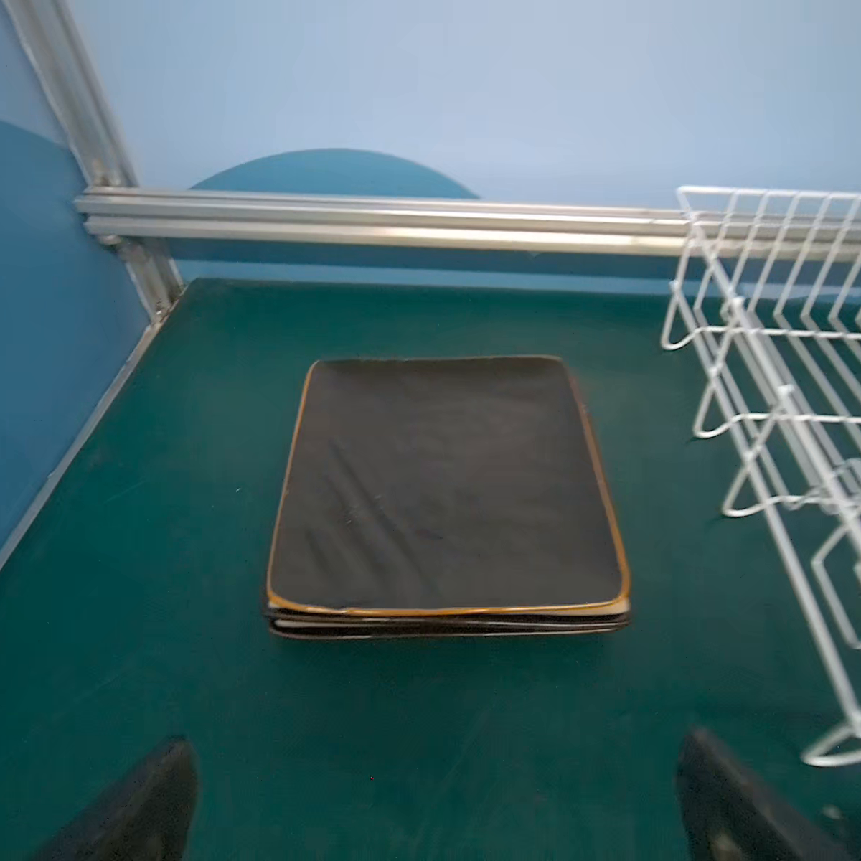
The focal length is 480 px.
Should the TCP slide left or right to align with the stacked black plates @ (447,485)?
(a) right
(b) left
-> (a) right
From where this photo was taken, how far away is the stacked black plates?
(a) 6.1in
(b) 21.9in
(c) 41.5in
(d) 11.6in
-> (d) 11.6in
